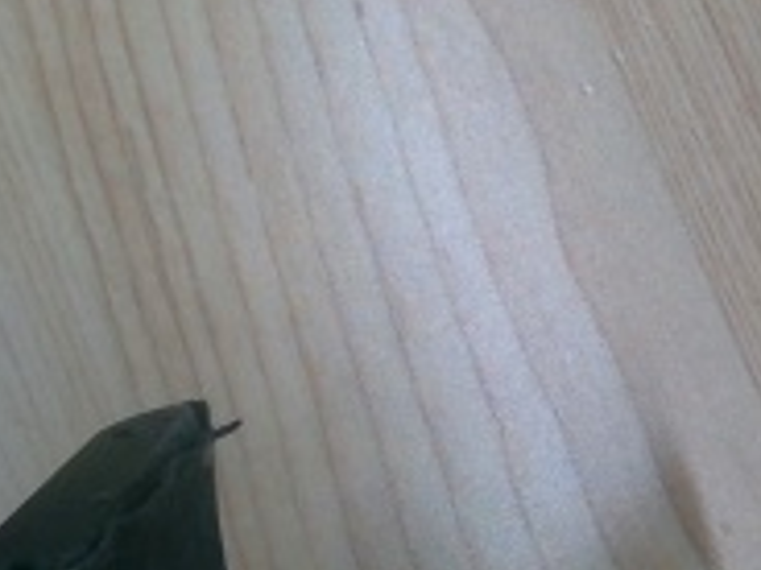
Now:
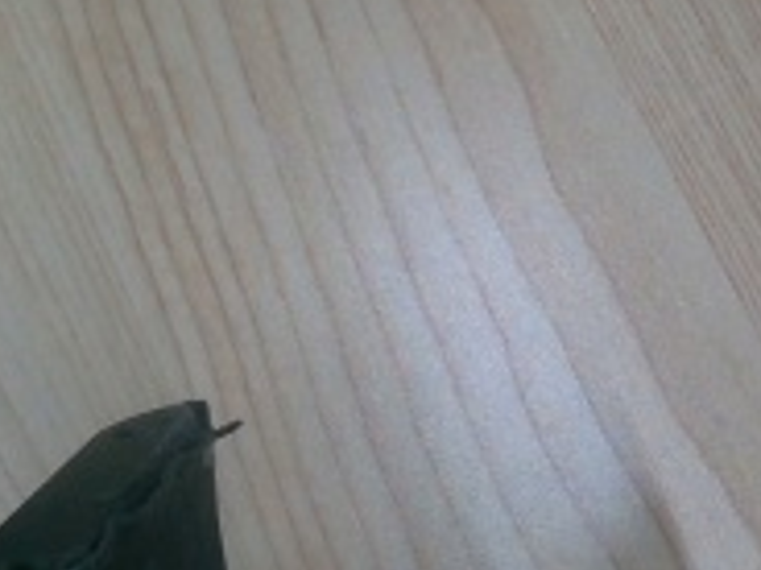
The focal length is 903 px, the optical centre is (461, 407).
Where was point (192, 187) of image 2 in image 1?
[169, 242]
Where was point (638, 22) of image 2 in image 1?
[669, 76]
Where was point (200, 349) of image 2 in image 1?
hidden
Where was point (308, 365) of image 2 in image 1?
[285, 447]
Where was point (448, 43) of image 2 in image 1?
[459, 90]
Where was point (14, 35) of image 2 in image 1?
out of view
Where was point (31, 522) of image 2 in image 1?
on the gripper
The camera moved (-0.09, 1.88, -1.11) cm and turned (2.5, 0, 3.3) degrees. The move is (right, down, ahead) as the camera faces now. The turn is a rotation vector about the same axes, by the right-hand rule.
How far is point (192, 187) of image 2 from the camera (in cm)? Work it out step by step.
Match in image 1: (169, 242)
Lens distortion: small
Corrected for the turn = (169, 242) rotated by (-2.5, 0, -3.3) degrees = (163, 299)
Parallax in y = 299 - 187 = 112 px
Pixels from centre = 299 - 407 = -108 px
Depth = (focal length * move down - pixels from centre * move ahead) / parallax = (903 * 1.88 - (-108) * (-1.11)) / 112 = (1697.64 - 119.88) / 112 = 1577.76 / 112 = 14.1 cm
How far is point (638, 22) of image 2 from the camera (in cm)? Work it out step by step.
Match in image 1: (669, 76)
Lens distortion: small
Corrected for the turn = (669, 76) rotated by (-2.5, 0, -3.3) degrees = (648, 109)
Parallax in y = 109 - 22 = 87 px
Pixels from centre = 109 - 407 = -298 px
Depth = (focal length * move down - pixels from centre * move ahead) / parallax = (903 * 1.88 - (-298) * (-1.11)) / 87 = (1697.64 - 330.78) / 87 = 1366.86 / 87 = 15.7 cm
